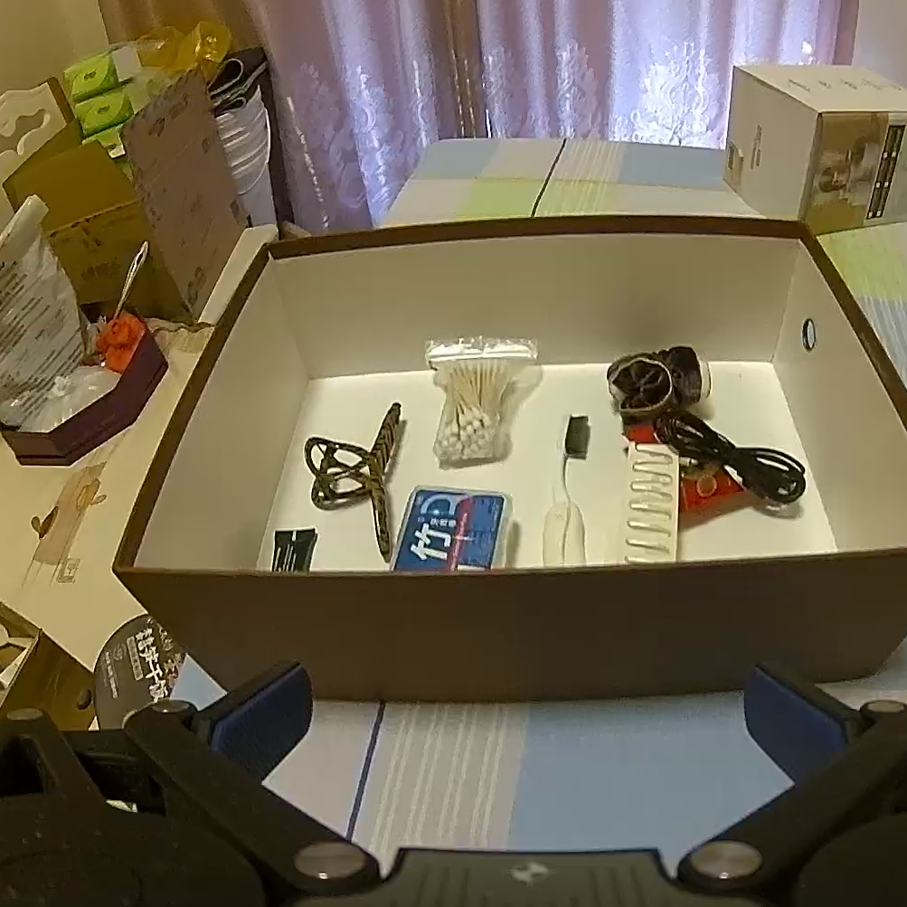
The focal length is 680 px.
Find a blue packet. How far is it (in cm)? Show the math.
Position in the image: (448, 529)
Edges: (401, 527), (503, 537)
Apparent size = √((503 - 401)² + (537 - 527)²) = 102 px
Real size ≈ 5.4 cm
Distance from the camera = focal length · real size / apparent size = 680 · 5.4 / 102 = 36.0 cm
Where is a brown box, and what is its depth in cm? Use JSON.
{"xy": [323, 334], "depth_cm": 43.8}
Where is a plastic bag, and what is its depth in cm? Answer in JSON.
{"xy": [478, 370], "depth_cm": 43.3}
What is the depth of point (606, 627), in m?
0.258
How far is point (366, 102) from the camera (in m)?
1.408
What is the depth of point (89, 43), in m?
1.240
